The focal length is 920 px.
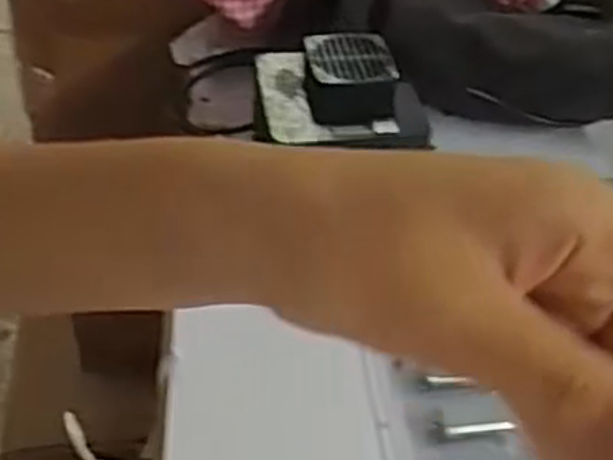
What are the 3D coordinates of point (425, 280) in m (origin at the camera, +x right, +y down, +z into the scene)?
(0.025, 0.010, 0.191)

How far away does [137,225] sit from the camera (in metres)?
0.245

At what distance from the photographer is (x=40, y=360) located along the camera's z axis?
2.438 ft

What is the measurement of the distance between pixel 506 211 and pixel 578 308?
0.099 ft

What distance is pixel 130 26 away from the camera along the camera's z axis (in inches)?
21.65

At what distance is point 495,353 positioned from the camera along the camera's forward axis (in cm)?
18.6

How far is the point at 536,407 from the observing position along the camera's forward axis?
0.605 feet

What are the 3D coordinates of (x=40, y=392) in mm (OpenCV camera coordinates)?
(-207, 124, 744)

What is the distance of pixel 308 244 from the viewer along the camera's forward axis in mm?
209

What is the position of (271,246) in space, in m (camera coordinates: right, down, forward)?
(-0.008, 0.003, 0.217)

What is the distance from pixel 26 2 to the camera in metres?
0.547

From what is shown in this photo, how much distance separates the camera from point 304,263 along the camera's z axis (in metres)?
0.213

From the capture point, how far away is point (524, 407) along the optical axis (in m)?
0.186
